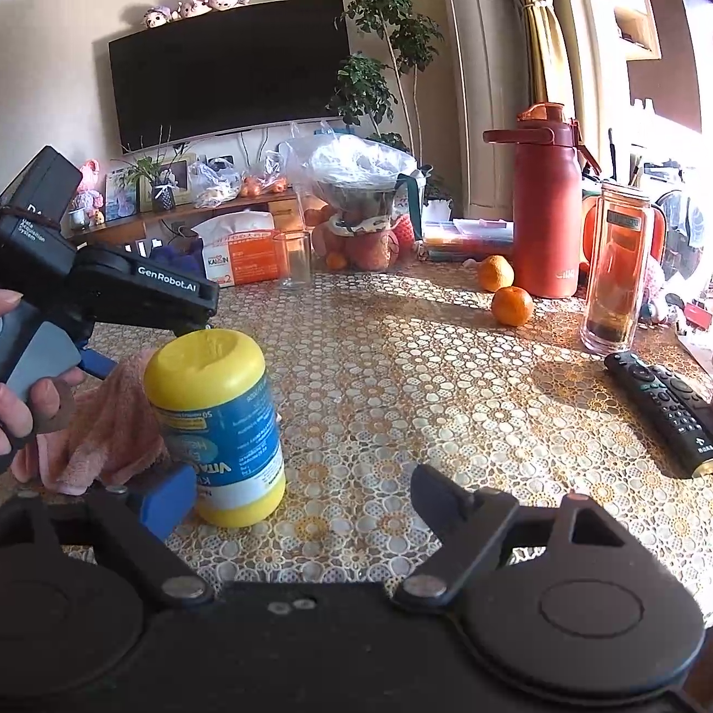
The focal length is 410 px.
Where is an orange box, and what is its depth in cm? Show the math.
Position in the image: (242, 258)
Edges: (240, 232), (248, 283)
Size in the image = √((248 − 240)² + (283 − 232)²) = 52 px
True size ≈ 8.0 cm
Distance from the camera = focal length × true size ÷ size in the image = 410 × 8.0 ÷ 52 = 63.1 cm
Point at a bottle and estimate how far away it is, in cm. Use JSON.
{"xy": [205, 384], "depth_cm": 17.6}
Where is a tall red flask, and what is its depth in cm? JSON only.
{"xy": [547, 206], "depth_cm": 42.4}
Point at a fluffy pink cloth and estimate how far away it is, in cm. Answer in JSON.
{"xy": [111, 441], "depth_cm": 26.2}
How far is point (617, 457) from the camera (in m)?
0.233
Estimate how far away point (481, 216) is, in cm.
165.2
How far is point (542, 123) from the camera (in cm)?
38.0
